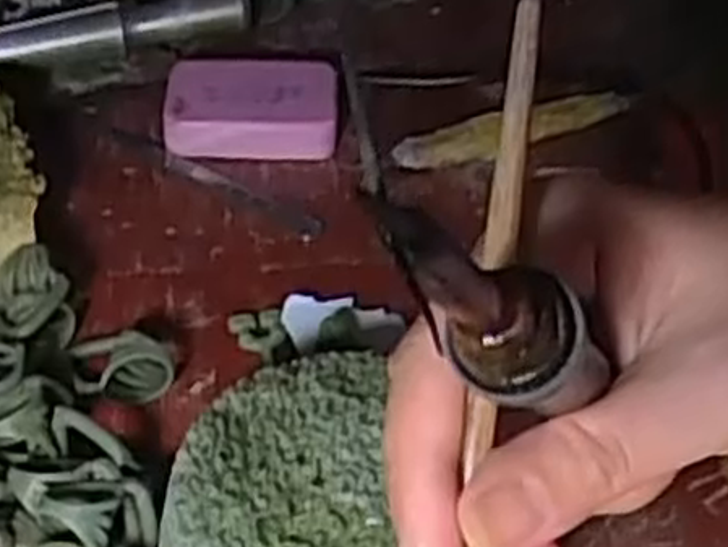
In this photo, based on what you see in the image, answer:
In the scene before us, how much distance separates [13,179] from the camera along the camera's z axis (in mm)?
423

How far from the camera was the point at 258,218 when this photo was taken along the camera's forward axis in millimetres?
479

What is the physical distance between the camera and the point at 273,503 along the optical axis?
12.77 inches

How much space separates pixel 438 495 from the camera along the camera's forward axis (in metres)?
0.235

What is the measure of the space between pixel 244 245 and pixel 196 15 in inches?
5.55

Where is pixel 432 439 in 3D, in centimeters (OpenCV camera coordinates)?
(1.3, 3.2, 23.7)

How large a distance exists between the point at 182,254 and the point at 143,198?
39mm

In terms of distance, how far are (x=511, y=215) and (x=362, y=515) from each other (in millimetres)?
113

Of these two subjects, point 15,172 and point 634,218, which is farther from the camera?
point 15,172

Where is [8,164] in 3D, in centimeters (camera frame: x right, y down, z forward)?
(-13.0, -4.0, 42.8)

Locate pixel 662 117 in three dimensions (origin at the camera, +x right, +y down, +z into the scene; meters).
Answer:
(0.125, -0.066, 0.544)

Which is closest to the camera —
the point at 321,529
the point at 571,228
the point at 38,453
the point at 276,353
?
the point at 571,228

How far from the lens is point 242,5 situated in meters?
0.558

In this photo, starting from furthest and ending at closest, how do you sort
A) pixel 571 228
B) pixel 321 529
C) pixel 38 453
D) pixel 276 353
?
pixel 276 353
pixel 38 453
pixel 321 529
pixel 571 228

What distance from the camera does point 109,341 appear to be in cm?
41.7

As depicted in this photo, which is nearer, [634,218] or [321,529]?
[634,218]

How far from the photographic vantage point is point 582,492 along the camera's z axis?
0.240 metres

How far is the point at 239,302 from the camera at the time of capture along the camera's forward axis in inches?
17.55

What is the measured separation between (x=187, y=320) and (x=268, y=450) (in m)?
0.109

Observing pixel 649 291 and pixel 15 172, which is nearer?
pixel 649 291

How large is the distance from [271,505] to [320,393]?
43 millimetres

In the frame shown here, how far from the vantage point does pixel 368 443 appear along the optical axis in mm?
341

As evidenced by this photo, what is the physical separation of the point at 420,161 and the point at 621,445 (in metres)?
0.279
